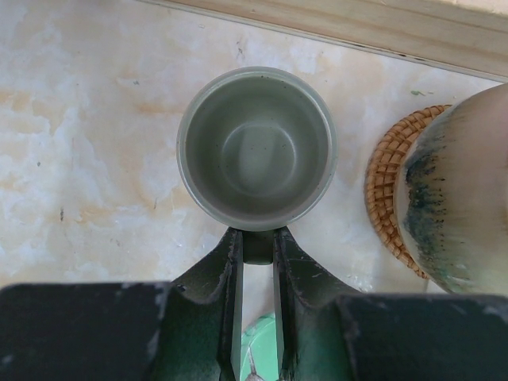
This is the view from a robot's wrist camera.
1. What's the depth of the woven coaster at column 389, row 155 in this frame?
0.187 m.
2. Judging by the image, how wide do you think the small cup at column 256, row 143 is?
0.061 m.
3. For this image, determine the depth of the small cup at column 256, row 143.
0.140 m.
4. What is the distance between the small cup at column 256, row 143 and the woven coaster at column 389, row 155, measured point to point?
0.093 m.
